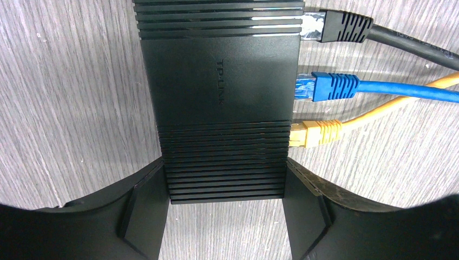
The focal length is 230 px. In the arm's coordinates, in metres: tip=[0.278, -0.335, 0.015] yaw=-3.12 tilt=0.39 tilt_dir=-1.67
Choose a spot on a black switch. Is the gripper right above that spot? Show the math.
Black switch: pixel (222, 81)
Spot straight below the gripper: (224, 159)
Gap right in the picture: about -0.002 m
Gap up in the picture: about 0.057 m
Picture right, in the arm's axes = (cos(yaw), sin(yaw)) = (cos(-3.12), sin(-3.12)) = (-1.000, -0.022)
Picture up, in the arm's axes = (-sin(yaw), cos(yaw)) = (0.022, -1.000)
Move = gap right * picture right + gap up * picture up = -0.002 * (-1.000, -0.022) + 0.057 * (0.022, -1.000) = (0.003, -0.057) m
Target = tip + move = (0.278, -0.335) + (0.003, -0.057) = (0.281, -0.392) m
Length of the move = sqrt(0.003^2 + (-0.057)^2) = 0.057 m
Lined up (within 0.02 m)? 0.057 >= 0.02, so no
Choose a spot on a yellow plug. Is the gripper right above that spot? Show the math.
Yellow plug: pixel (316, 134)
Spot straight below the gripper: (224, 159)
Gap right in the picture: about 0.051 m
Gap up in the picture: about 0.024 m
Picture right, in the arm's axes = (cos(yaw), sin(yaw)) = (cos(-3.12), sin(-3.12)) = (-1.000, -0.022)
Picture up, in the arm's axes = (-sin(yaw), cos(yaw)) = (0.022, -1.000)
Move = gap right * picture right + gap up * picture up = 0.051 * (-1.000, -0.022) + 0.024 * (0.022, -1.000) = (-0.050, -0.025) m
Target = tip + move = (0.278, -0.335) + (-0.050, -0.025) = (0.228, -0.360) m
Length of the move = sqrt((-0.050)^2 + (-0.025)^2) = 0.056 m
Lined up (within 0.02 m)? 0.056 >= 0.02, so no
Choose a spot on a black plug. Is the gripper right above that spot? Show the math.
Black plug: pixel (341, 27)
Spot straight below the gripper: (224, 159)
Gap right in the picture: about 0.052 m
Gap up in the picture: about 0.078 m
Picture right, in the arm's axes = (cos(yaw), sin(yaw)) = (cos(-3.12), sin(-3.12)) = (-1.000, -0.022)
Picture up, in the arm's axes = (-sin(yaw), cos(yaw)) = (0.022, -1.000)
Move = gap right * picture right + gap up * picture up = 0.052 * (-1.000, -0.022) + 0.078 * (0.022, -1.000) = (-0.050, -0.079) m
Target = tip + move = (0.278, -0.335) + (-0.050, -0.079) = (0.228, -0.414) m
Length of the move = sqrt((-0.050)^2 + (-0.079)^2) = 0.093 m
Lined up (within 0.02 m)? 0.093 >= 0.02, so no
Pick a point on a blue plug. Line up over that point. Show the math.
Blue plug: pixel (325, 87)
Spot straight below the gripper: (224, 159)
Gap right in the picture: about 0.049 m
Gap up in the picture: about 0.050 m
Picture right, in the arm's axes = (cos(yaw), sin(yaw)) = (cos(-3.12), sin(-3.12)) = (-1.000, -0.022)
Picture up, in the arm's axes = (-sin(yaw), cos(yaw)) = (0.022, -1.000)
Move = gap right * picture right + gap up * picture up = 0.049 * (-1.000, -0.022) + 0.050 * (0.022, -1.000) = (-0.048, -0.051) m
Target = tip + move = (0.278, -0.335) + (-0.048, -0.051) = (0.230, -0.386) m
Length of the move = sqrt((-0.048)^2 + (-0.051)^2) = 0.070 m
Lined up already (within 0.02 m)? 0.070 >= 0.02, so no
